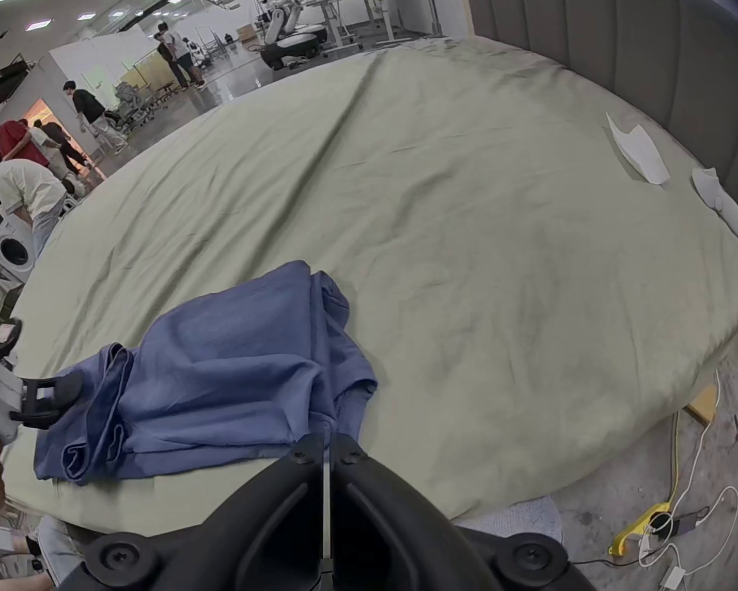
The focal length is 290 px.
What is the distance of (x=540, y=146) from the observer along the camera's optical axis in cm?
32.8

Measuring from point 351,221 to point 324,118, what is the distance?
30.9 cm

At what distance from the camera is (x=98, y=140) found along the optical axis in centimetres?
381.6

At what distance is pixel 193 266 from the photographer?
0.315 m

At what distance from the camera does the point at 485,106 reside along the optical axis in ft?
1.339

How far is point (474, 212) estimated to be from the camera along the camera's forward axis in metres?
0.276

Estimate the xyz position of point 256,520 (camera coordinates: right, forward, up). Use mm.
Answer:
(-27, 56, -57)

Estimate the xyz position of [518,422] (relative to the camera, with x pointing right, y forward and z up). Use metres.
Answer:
(0.100, 0.166, -0.079)

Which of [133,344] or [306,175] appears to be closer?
[133,344]

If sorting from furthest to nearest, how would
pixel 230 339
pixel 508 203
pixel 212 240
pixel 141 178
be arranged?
pixel 141 178
pixel 212 240
pixel 508 203
pixel 230 339

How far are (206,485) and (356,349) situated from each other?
161 millimetres

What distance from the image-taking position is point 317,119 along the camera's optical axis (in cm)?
47.9

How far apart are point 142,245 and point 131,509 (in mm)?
396

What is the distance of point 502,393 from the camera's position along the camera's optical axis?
17.9 cm

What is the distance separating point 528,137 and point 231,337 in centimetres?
43.9

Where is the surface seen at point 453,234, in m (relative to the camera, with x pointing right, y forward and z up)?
(0.079, 0.265, 0.056)

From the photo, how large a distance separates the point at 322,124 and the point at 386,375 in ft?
1.476

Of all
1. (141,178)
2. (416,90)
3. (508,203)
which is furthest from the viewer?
(141,178)

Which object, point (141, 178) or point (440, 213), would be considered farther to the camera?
point (141, 178)

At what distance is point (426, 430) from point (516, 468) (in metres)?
0.065

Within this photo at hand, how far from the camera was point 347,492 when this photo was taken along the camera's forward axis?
0.225 ft

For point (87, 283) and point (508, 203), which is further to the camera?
point (87, 283)

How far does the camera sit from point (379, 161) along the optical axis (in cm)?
35.7
